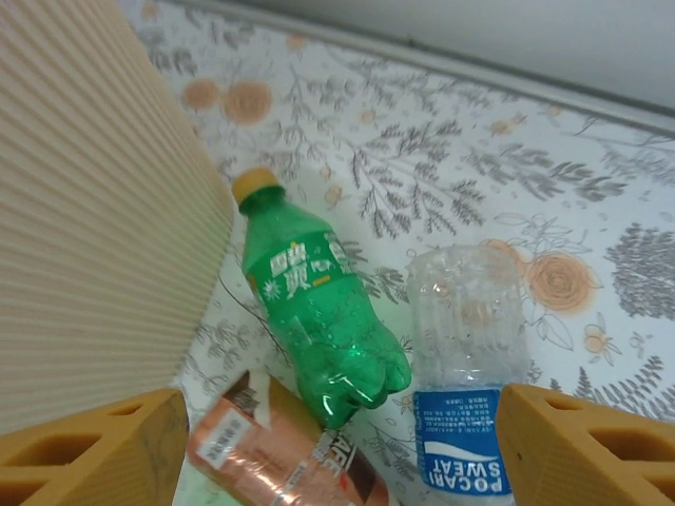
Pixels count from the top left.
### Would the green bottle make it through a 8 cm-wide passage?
Yes

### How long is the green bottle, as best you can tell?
15.6 cm

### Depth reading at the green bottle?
21.7 cm

